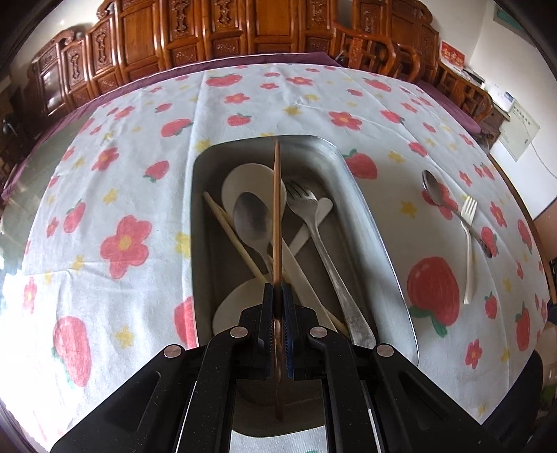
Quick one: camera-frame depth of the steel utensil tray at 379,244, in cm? 12.9 cm.
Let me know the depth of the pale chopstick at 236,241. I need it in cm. 16.3 cm.
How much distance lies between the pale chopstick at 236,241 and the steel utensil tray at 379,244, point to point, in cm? 10.4 cm.
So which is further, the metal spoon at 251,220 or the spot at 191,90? The spot at 191,90.
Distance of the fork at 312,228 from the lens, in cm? 18.0 cm.
